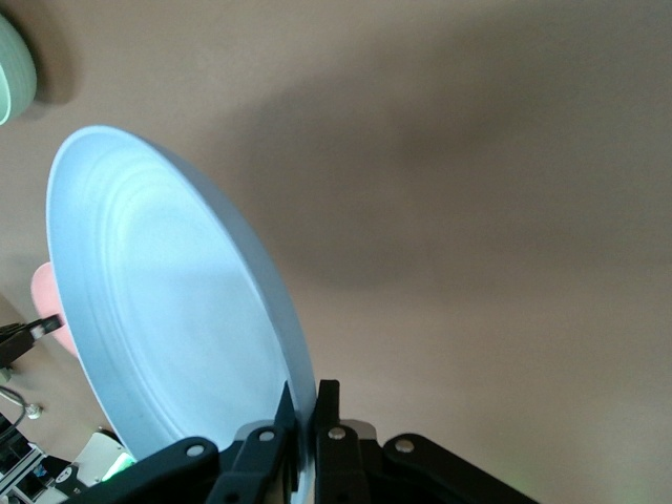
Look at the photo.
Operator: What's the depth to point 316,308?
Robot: 48.8 cm, roughly.
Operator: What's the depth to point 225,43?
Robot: 36.3 cm, roughly.
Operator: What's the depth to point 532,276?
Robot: 36.1 cm, roughly.
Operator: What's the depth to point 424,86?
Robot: 31.5 cm, roughly.
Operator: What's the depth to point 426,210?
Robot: 36.6 cm, roughly.
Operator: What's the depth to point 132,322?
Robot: 24.2 cm, roughly.
